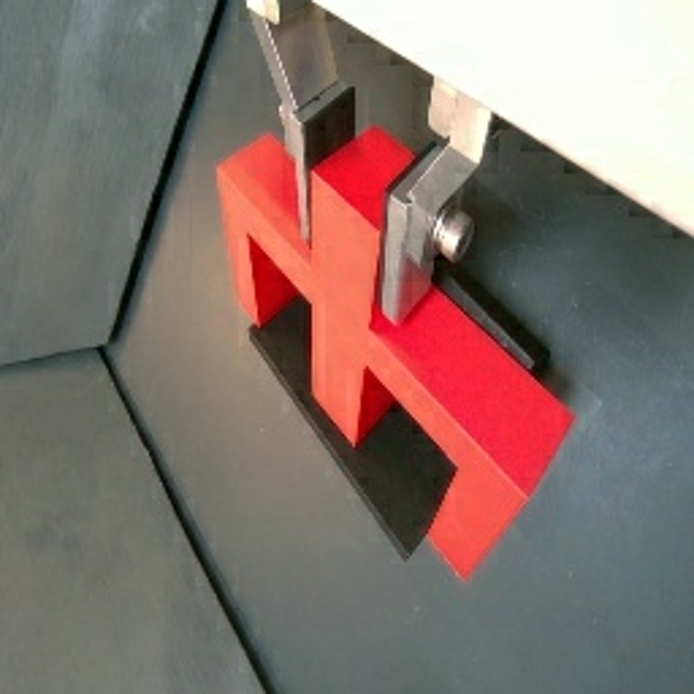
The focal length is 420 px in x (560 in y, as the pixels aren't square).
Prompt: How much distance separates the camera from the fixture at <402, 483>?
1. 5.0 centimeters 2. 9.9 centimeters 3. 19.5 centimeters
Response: 3

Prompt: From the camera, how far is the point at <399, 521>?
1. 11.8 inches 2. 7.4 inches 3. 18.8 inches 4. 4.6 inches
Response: 2

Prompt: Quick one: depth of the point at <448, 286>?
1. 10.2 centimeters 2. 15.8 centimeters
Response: 2

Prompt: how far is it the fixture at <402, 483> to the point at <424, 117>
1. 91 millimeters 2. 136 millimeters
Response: 2

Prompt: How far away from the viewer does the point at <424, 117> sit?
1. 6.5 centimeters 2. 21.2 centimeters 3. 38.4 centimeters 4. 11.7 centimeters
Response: 2

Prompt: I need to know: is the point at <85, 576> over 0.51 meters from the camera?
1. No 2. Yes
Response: 1

